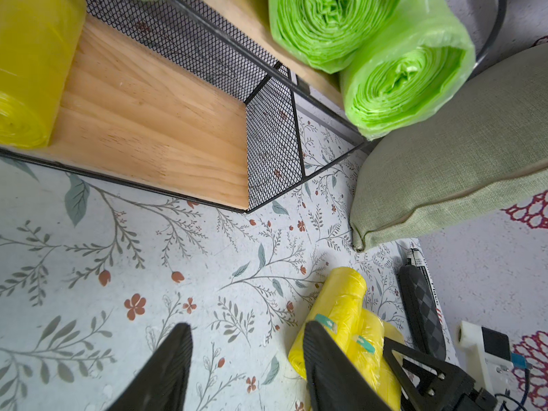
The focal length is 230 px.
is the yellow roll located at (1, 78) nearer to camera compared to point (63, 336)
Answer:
yes
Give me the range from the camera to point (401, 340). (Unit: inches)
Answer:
13.3 in
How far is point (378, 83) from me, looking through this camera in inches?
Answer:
4.6 in
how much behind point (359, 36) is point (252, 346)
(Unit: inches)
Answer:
4.5 in
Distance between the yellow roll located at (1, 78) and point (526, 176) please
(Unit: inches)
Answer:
18.6 in
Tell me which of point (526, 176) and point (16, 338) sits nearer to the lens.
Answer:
point (16, 338)
